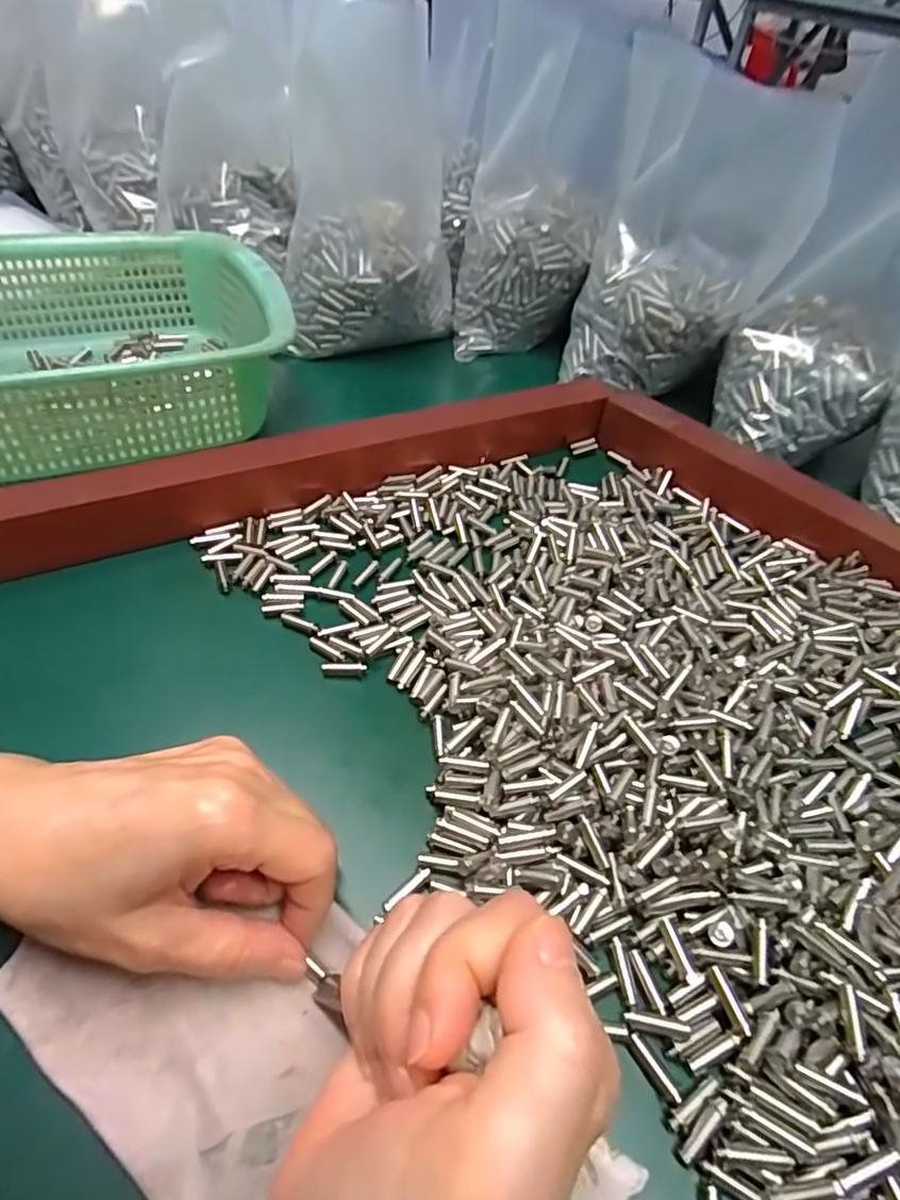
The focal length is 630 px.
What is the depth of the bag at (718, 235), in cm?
44.1
